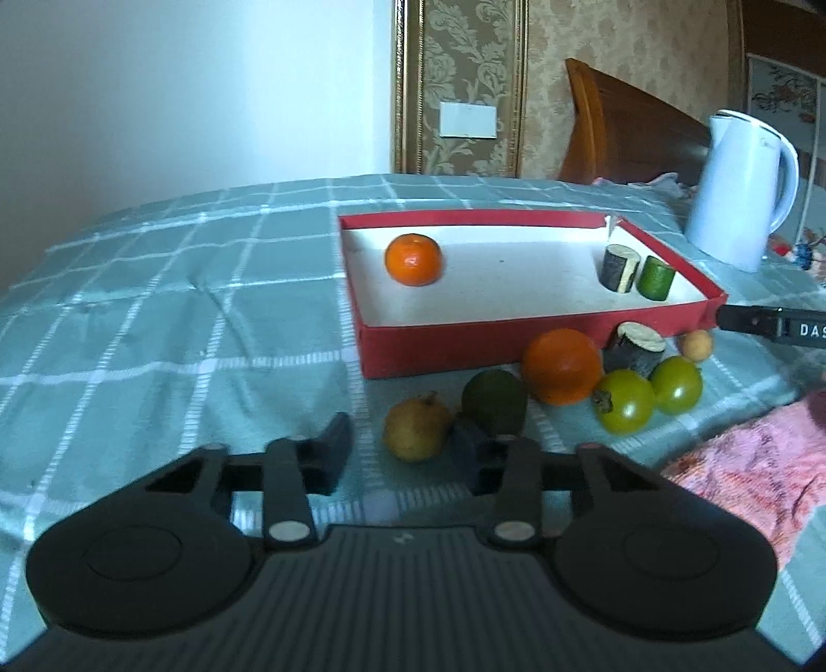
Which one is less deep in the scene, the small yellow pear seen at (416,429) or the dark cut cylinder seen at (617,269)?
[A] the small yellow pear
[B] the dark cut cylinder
[A] the small yellow pear
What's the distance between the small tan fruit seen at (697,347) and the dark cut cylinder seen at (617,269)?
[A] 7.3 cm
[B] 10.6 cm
[B] 10.6 cm
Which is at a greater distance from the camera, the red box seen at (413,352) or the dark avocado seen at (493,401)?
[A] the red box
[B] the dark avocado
[A] the red box
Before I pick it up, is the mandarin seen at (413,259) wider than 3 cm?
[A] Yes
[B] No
[A] Yes
